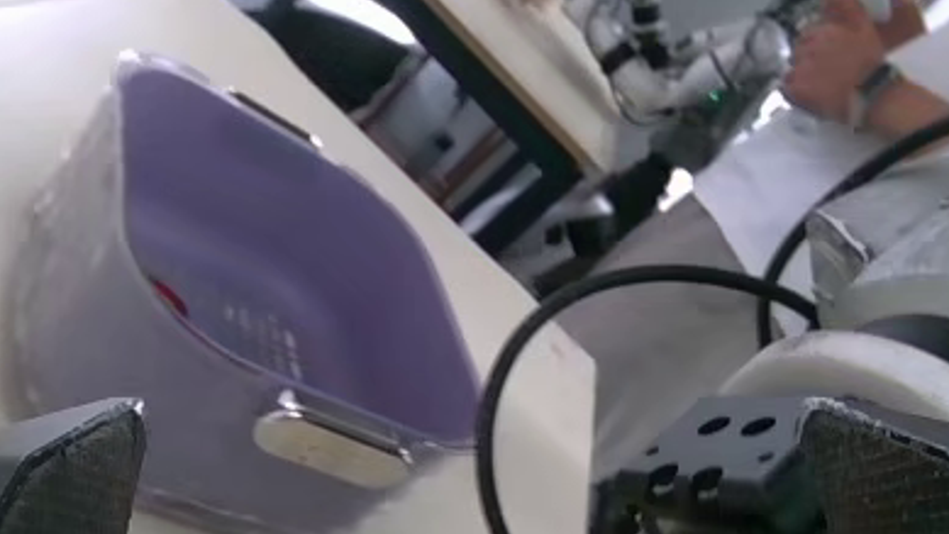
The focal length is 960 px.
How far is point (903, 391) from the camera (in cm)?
14.7
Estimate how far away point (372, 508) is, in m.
0.327
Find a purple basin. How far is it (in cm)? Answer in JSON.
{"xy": [106, 347], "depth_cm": 26.2}
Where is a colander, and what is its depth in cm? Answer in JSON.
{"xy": [215, 296], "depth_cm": 39.2}
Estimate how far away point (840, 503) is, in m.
0.096
